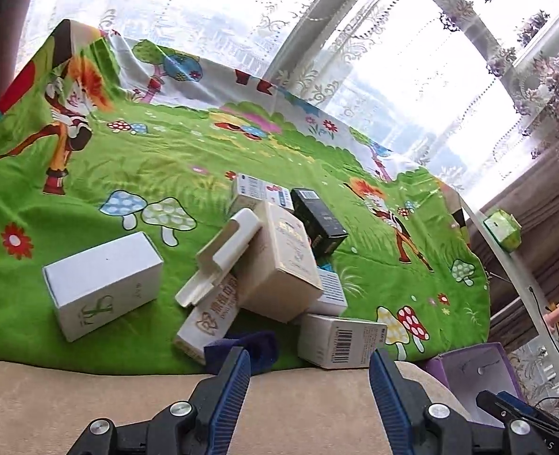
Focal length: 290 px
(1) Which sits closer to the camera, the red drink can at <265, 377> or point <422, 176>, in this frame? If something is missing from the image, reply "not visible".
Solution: not visible
(2) black box visible? Yes or no?
Solution: yes
(3) is the barcode box at <341, 341> behind point <470, 110> depth-wise
Yes or no? If something is missing from the image, reply "not visible".
Solution: no
(4) Please identify which of point <421, 168> and point <62, 310> is nearest the camera.
Solution: point <62, 310>
(5) whats closer to the camera point <420, 388> or the white box at <103, 284>
If something is missing from the image, reply "not visible".
Solution: point <420, 388>
